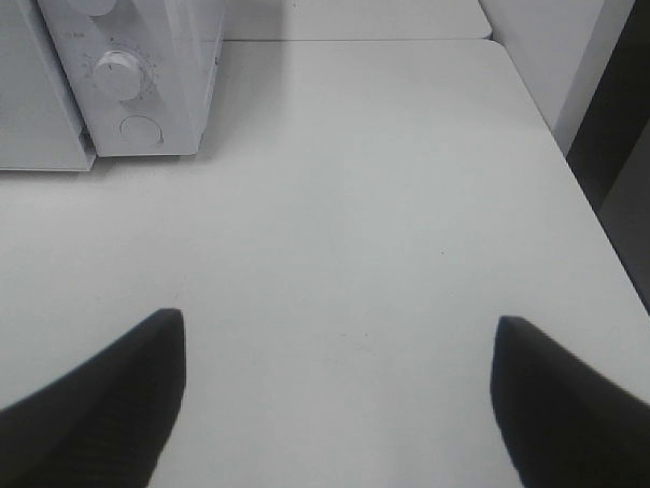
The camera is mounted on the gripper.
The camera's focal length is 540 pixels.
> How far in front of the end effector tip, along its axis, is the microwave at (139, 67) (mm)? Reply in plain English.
Around 343 mm forward.
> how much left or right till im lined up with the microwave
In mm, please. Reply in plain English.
Roughly 155 mm to the left for the microwave.
